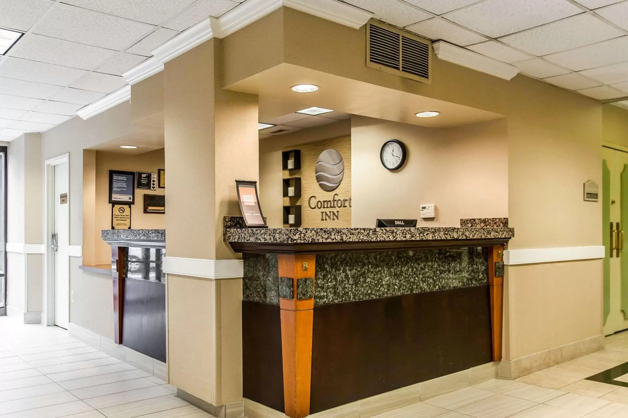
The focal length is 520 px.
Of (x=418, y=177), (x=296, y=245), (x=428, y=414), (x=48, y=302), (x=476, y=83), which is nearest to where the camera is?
(x=296, y=245)

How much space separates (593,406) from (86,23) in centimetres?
434

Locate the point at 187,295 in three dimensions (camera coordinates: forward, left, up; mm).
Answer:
(3666, 882, -608)

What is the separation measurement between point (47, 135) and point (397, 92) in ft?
17.8

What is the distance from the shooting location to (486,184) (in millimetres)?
4527

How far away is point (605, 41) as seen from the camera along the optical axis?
3.81m

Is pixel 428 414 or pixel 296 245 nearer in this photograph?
pixel 296 245

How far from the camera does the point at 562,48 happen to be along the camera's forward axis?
3.93 meters

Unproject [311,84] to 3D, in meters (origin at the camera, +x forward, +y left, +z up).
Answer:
(3.42, 0.01, 0.82)

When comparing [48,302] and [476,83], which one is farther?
[48,302]

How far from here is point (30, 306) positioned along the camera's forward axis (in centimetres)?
714

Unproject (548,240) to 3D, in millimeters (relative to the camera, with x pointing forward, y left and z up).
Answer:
(4848, -2171, -287)

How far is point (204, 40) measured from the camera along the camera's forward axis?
139 inches

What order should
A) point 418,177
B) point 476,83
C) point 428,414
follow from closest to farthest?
point 428,414 < point 476,83 < point 418,177

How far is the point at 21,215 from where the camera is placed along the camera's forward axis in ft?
24.2

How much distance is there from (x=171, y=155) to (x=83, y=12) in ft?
3.64

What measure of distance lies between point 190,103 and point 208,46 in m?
0.42

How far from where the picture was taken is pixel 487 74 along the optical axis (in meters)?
4.30

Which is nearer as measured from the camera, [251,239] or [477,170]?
[251,239]

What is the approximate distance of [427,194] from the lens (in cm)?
500

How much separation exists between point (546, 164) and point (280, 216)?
3.69m

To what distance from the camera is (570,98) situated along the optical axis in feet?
16.9

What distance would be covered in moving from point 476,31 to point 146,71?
105 inches
